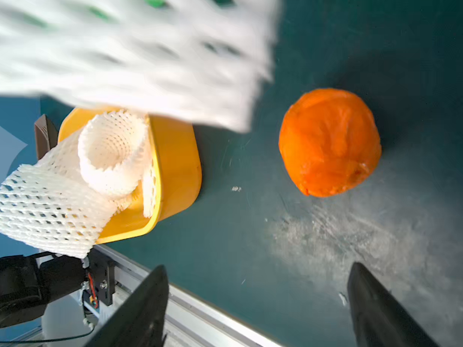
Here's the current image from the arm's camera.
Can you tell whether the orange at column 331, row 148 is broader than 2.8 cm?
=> yes
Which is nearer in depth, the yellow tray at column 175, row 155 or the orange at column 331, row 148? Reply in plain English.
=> Looking at the yellow tray at column 175, row 155 and the orange at column 331, row 148, what sits nearer the lens is the orange.
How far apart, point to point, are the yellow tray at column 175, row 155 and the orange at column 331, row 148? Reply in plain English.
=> Going straight from the yellow tray at column 175, row 155 to the orange at column 331, row 148 covers 16.4 cm.
